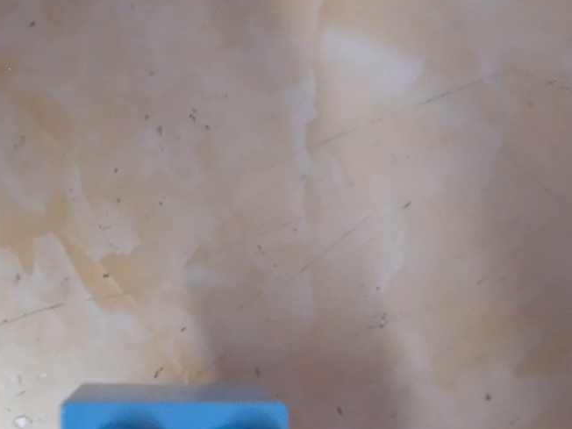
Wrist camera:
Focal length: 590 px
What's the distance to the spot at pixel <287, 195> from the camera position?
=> Looks like 14.9 cm.
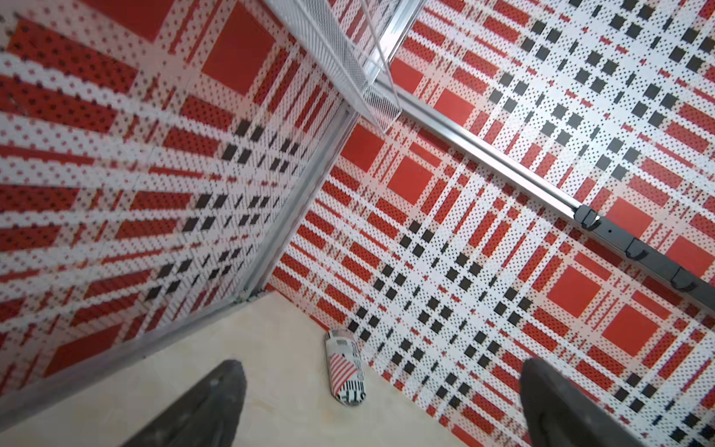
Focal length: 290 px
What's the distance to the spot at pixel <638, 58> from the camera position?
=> Looks like 45.6 cm.
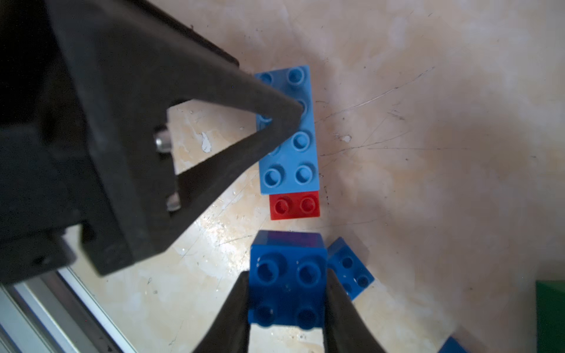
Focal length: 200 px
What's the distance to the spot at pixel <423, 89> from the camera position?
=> Looks like 16.1 cm.
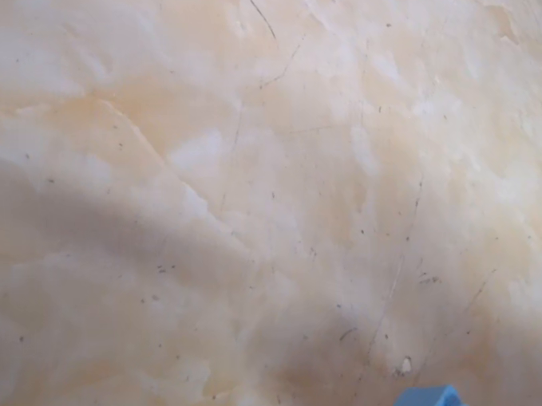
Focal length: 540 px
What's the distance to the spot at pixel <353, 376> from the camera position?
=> Looks like 20.8 cm.
